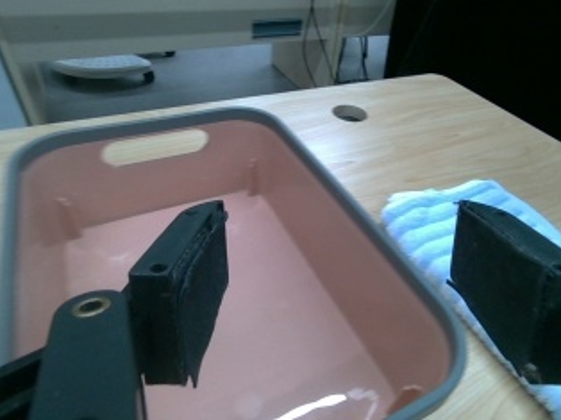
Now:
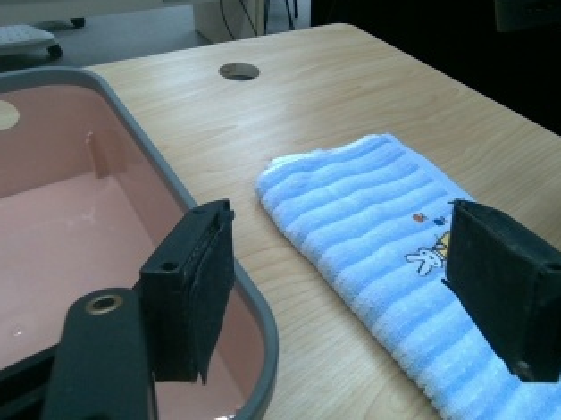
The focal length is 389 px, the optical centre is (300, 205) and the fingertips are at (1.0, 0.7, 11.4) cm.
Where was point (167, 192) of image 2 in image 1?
[343, 214]
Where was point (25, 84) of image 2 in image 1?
[217, 119]
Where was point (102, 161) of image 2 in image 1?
[256, 183]
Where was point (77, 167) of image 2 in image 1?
[234, 186]
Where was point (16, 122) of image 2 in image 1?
[202, 147]
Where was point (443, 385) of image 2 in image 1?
out of view
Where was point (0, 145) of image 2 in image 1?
[187, 164]
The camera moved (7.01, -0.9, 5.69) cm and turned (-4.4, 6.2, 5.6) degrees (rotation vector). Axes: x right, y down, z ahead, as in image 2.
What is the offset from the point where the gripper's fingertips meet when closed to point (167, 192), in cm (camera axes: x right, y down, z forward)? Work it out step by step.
In image 1: (343, 214)
Lens distortion: small
With the camera's turn undone = (343, 214) rotated by (4.4, -6.2, -5.6) degrees = (300, 182)
Disparity in x = 300 - 167 = 133 px
Pixels from centre = 300 - 300 = 0 px
Depth = (focal length · move right - pixels from centre · move ahead) / disparity = (389 · 7.01 - 0 · 5.69) / 133 = (2726.89 - 0) / 133 = 2726.89 / 133 = 20.5 cm
Right of the camera = (x - centre x) · depth / focal length = (167 - 300) · 20.5 / 389 = -7.0 cm
Down from the camera = (y - centre y) · depth / focal length = (192 - 205) · 20.5 / 389 = -0.7 cm
Offset = (right, down, depth) - fingertips = (-7.0, -0.7, 20.5) - (1.0, 0.7, 11.4) = (-8.0, -1.4, 9.1) cm
Between the fingers? no
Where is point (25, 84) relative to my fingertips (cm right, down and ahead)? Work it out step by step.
In image 1: (217, 119)
Lens distortion: small
With the camera's turn undone = (217, 119) rotated by (4.4, -6.2, -5.6) degrees = (160, 95)
Disparity in x = 160 - 25 = 135 px
Pixels from centre = 160 - 300 = -140 px
Depth = (focal length · move right - pixels from centre · move ahead) / disparity = (389 · 7.01 - (-140) · 5.69) / 135 = (2726.89 - (-796.6)) / 135 = 3523.49 / 135 = 26.1 cm
Right of the camera ≈ -18.6 cm
Down from the camera ≈ -8.2 cm
Offset = (right, down, depth) - fingertips = (-18.6, -8.2, 26.1) - (1.0, 0.7, 11.4) = (-19.6, -8.9, 14.7) cm
Between the fingers? no
